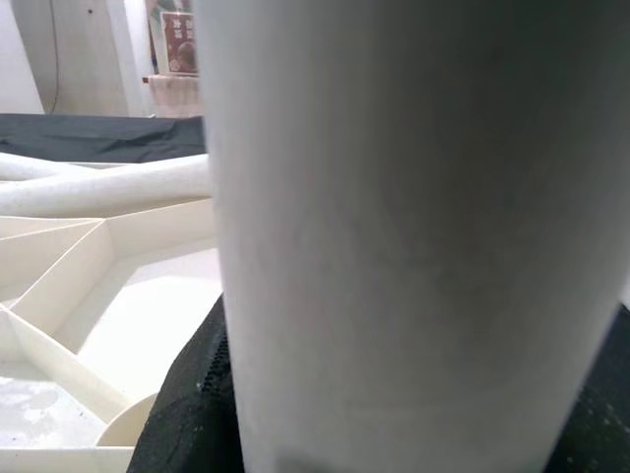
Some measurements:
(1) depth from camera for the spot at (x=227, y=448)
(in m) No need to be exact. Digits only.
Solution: 0.06
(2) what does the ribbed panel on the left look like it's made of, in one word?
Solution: plastic
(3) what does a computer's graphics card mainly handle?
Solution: rendering images and video
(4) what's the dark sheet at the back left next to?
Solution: the white tubes
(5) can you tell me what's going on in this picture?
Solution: a big pale cylinder fills most of the view right in front of the camera, with a white ribbed panel and some white tubes behind it on the left.
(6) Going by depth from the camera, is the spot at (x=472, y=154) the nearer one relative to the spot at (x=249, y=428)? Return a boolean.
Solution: True
